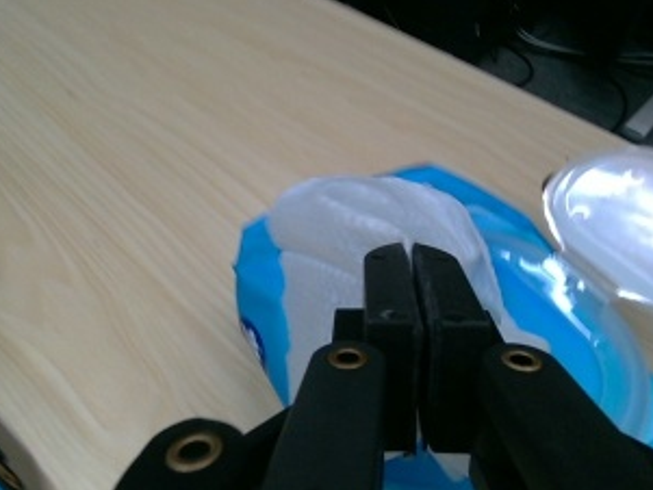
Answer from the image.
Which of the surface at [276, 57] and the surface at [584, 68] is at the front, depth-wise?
The surface at [276, 57] is in front.

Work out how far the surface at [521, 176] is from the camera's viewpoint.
It's about 31.2 centimetres away.

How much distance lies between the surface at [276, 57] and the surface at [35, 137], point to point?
roughly 19.0 centimetres

